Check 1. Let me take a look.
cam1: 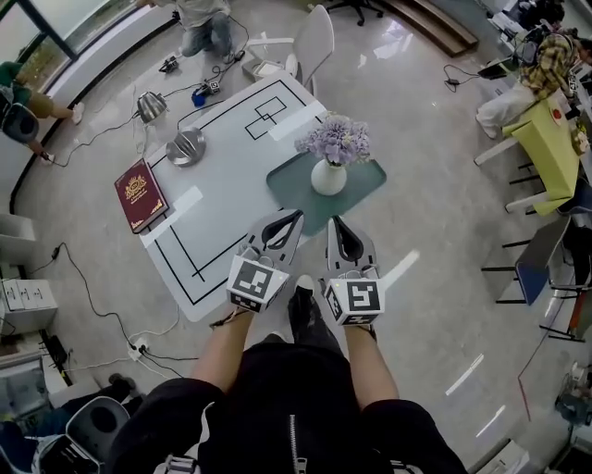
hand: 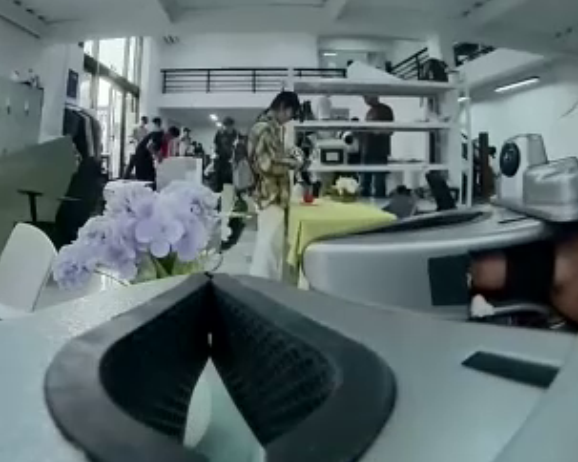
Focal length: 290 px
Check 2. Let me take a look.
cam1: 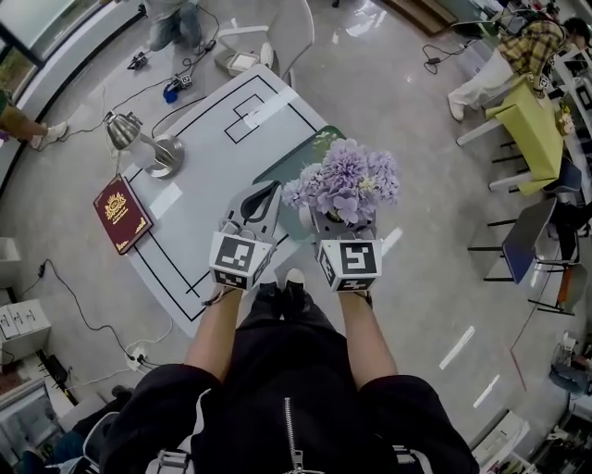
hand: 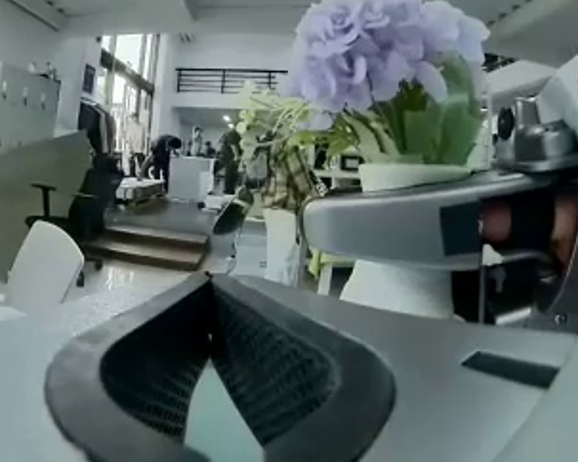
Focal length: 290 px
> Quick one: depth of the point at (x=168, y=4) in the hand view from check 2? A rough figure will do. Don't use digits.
two hundred thirty-seven centimetres
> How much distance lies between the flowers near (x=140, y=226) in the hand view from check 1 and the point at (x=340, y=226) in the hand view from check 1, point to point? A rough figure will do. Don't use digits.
one hundred fifty-seven centimetres
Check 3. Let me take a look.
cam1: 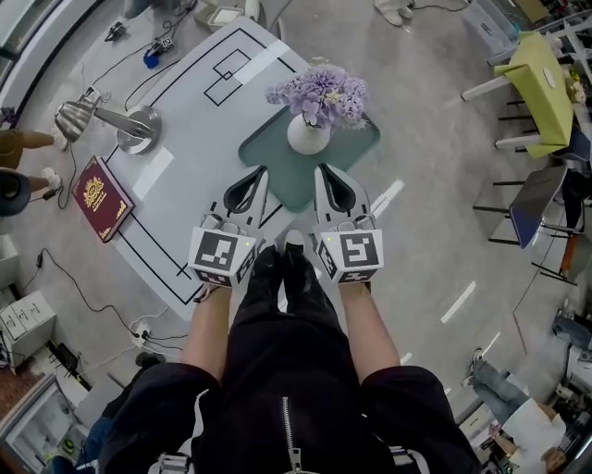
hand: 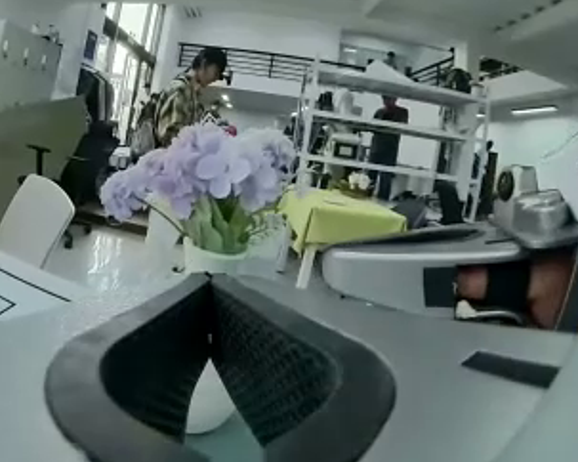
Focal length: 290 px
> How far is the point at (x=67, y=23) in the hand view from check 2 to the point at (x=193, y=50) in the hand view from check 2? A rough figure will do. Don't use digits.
two hundred fifty-one centimetres
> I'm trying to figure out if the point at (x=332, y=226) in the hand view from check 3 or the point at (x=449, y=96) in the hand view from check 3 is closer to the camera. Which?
the point at (x=332, y=226) in the hand view from check 3
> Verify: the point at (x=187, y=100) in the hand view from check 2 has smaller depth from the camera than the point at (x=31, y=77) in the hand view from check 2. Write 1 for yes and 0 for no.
0
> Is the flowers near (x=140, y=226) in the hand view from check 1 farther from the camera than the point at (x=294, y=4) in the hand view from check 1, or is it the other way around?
the point at (x=294, y=4) in the hand view from check 1
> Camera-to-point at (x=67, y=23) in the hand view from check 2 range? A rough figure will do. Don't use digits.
two hundred twenty-six centimetres
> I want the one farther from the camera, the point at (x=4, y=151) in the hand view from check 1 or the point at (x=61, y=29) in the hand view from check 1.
the point at (x=61, y=29) in the hand view from check 1
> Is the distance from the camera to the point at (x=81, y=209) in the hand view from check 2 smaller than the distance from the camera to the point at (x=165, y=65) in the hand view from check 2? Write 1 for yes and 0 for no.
1
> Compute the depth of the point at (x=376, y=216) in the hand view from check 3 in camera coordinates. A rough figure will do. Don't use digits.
one hundred seventy-five centimetres
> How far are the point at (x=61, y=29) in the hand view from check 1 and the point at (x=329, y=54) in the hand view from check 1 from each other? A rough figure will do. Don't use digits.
four hundred ninety centimetres
